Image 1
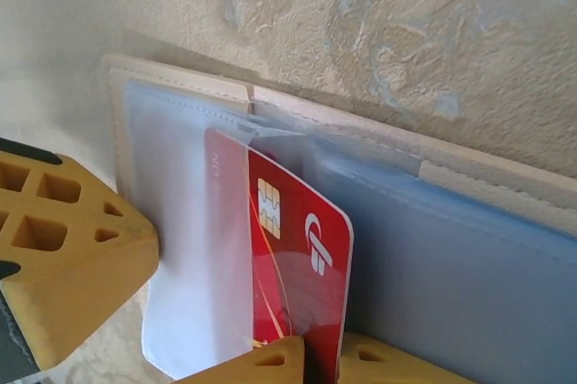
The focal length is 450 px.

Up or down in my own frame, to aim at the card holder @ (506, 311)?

up

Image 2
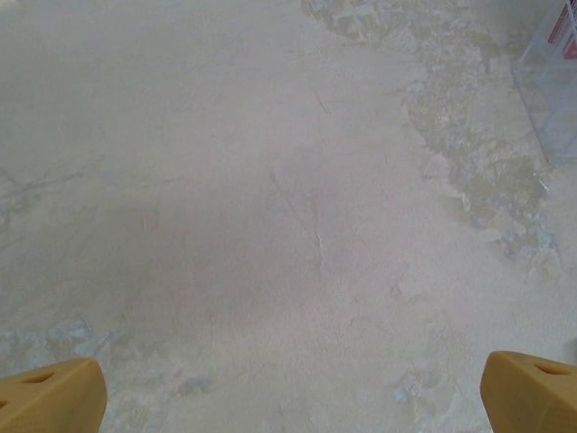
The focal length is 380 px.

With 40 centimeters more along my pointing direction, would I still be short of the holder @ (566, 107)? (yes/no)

no

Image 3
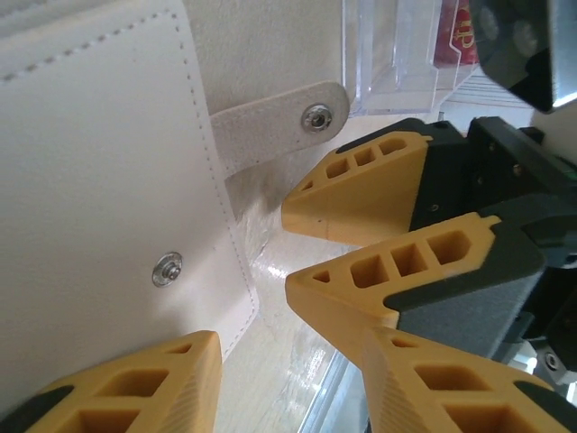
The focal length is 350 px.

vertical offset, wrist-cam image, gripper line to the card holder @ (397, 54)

up by 6.5 centimeters

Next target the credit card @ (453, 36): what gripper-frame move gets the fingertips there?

right by 10.6 centimeters; up by 7.6 centimeters; forward by 18.2 centimeters

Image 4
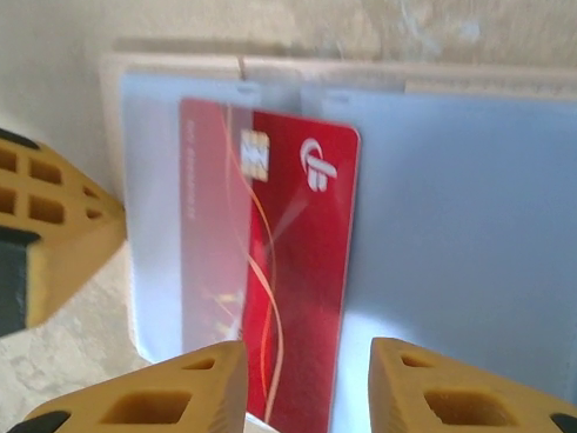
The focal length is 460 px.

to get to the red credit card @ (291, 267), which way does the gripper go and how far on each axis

left by 0.4 centimeters; up by 0.7 centimeters; forward by 2.2 centimeters

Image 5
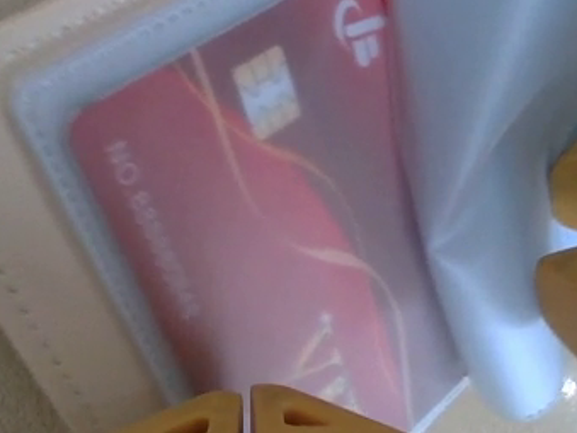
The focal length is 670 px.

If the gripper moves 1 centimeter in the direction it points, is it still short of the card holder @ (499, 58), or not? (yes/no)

yes

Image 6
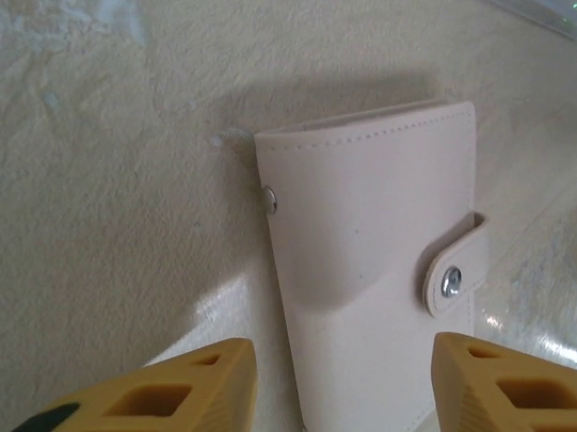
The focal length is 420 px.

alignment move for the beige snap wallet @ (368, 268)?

right by 0.7 centimeters; up by 0.9 centimeters

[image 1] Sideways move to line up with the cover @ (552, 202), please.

right by 3.2 centimeters

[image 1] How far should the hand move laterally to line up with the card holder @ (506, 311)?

right by 2.7 centimeters

